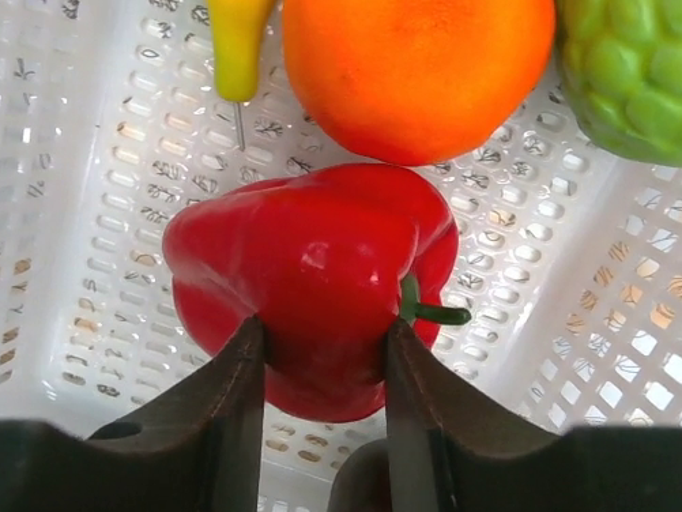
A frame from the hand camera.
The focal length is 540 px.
By my estimate, the glossy red toy pepper located at 306,270 is 129 millimeters from the camera.
The scene depth at the bumpy green ball located at 667,25 is 121 millimeters.
Seen from the camera, the white perforated plastic basket located at 7,134 lies at a depth of 168 millimeters.
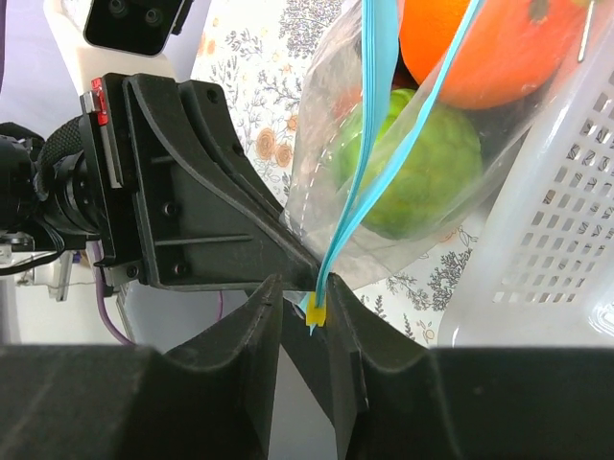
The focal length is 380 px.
By my estimate, the blue-green zipper located at 369,115 is 114 millimeters from the camera.
The scene depth at pixel 378,251 is 173 millimeters.
Seen from the camera, pixel 527,356 lies at a depth of 33 millimeters.
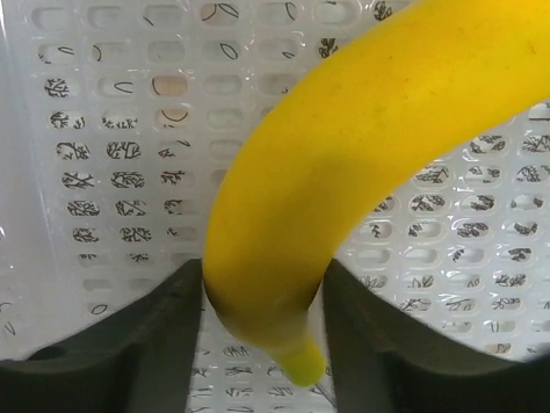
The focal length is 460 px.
By my estimate, the yellow banana located at 382,125 is 105 millimeters from the camera.
The scene depth at the white perforated basket located at 69,137 is 141 millimeters.
Seen from the camera, pixel 219,269 lies at a depth of 130 millimeters.
